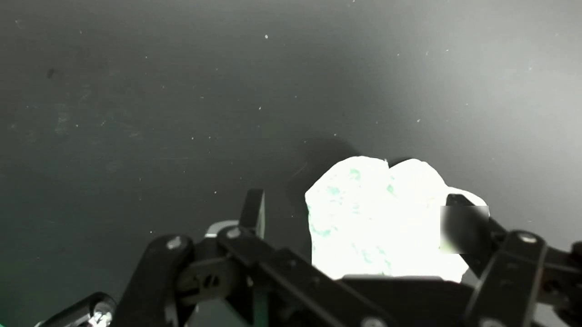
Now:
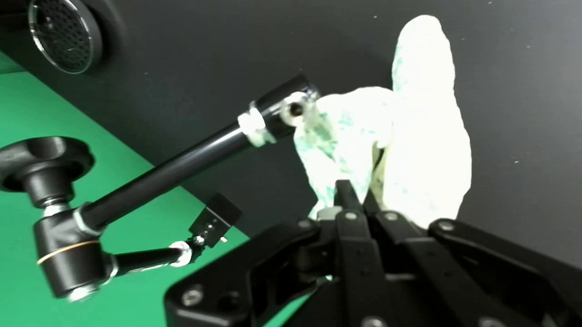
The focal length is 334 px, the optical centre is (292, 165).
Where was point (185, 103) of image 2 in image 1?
[30, 258]
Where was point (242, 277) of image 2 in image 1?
on the gripper
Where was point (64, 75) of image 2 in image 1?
out of view
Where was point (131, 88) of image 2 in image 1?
out of view
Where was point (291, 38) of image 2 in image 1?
[138, 204]
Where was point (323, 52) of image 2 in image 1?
[170, 217]
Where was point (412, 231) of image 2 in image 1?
on the gripper
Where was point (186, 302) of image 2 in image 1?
on the gripper
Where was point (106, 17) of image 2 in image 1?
out of view
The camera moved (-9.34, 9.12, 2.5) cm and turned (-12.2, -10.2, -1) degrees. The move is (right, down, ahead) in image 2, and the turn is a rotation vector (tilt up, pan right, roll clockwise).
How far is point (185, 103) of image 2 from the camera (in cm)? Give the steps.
Match in image 1: (30, 258)
Lens distortion: small
Corrected for the turn = (30, 258) rotated by (12.2, 10.2, 1) degrees = (121, 175)
Parallax in y = 175 - 103 = 72 px
Pixels from centre = 175 - 165 = 10 px
Depth = (focal length * move down - pixels from centre * move ahead) / parallax = (334 * 9.12 - 10 * 2.5) / 72 = (3046.08 - 25) / 72 = 3021.08 / 72 = 42.0 cm
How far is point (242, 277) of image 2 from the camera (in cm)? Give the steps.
Match in image 1: it moves with the camera, so can't triangulate
Depth by eye ~ 9.2 cm
